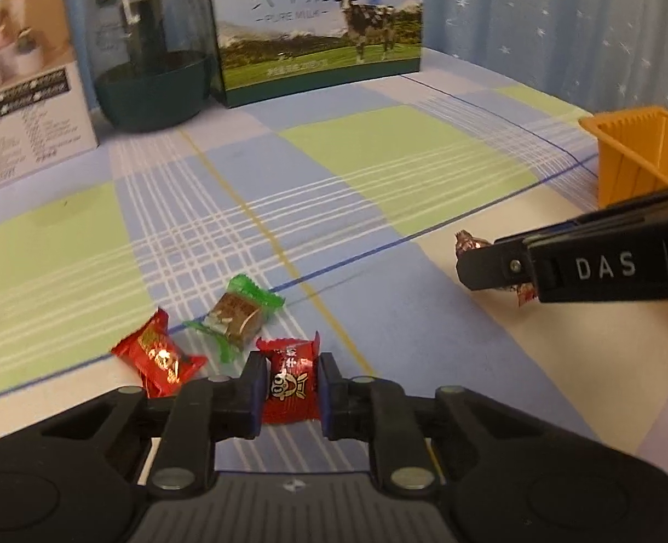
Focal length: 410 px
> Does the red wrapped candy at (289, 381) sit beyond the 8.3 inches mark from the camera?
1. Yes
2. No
2
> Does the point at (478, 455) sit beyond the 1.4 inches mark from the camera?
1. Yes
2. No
1
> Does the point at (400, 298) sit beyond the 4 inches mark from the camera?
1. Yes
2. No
1
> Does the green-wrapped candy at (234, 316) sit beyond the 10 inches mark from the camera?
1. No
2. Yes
1
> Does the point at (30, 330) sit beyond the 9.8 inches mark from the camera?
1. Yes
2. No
2
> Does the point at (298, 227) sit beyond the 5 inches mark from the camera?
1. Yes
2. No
1
